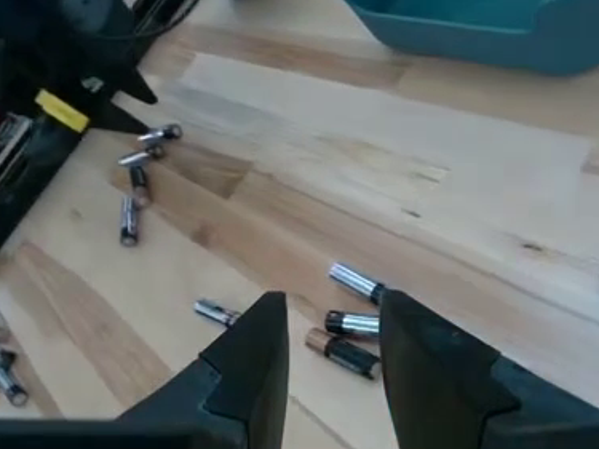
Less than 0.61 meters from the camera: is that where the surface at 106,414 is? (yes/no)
yes
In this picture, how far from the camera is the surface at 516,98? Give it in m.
roughly 0.342 meters
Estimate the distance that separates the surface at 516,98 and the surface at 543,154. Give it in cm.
roughly 4.9 centimeters
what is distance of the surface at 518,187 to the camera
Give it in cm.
roughly 31.3 centimeters
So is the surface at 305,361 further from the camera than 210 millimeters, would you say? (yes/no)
yes
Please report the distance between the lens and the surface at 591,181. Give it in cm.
roughly 29.3 centimeters
